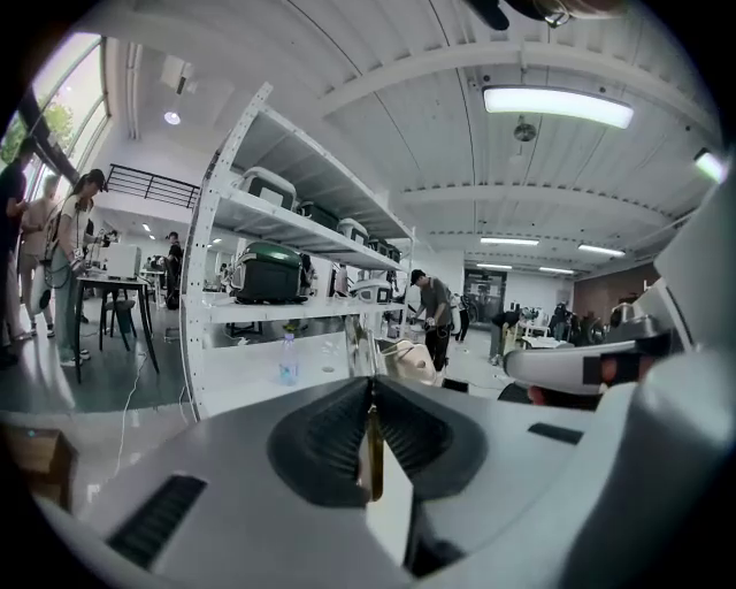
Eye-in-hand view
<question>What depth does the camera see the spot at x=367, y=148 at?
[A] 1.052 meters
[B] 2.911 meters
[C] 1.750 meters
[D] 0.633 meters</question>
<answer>[C] 1.750 meters</answer>
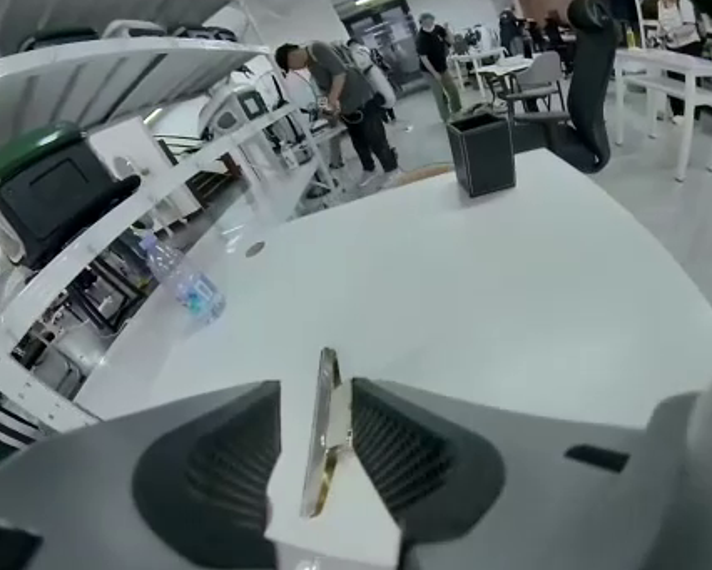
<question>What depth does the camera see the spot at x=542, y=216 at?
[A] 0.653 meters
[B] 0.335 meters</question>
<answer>[B] 0.335 meters</answer>
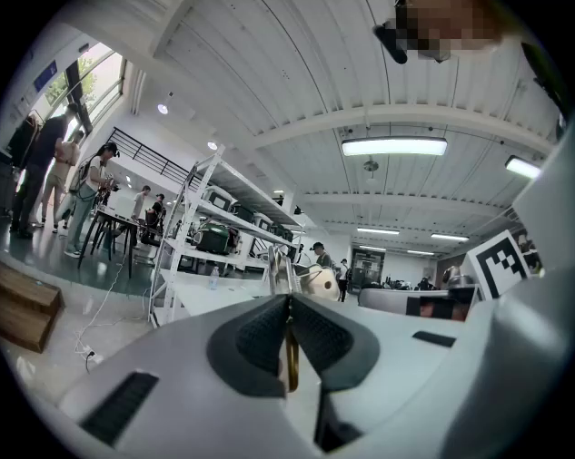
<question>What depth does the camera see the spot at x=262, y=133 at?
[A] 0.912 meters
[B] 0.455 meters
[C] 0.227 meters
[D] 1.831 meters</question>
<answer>[D] 1.831 meters</answer>
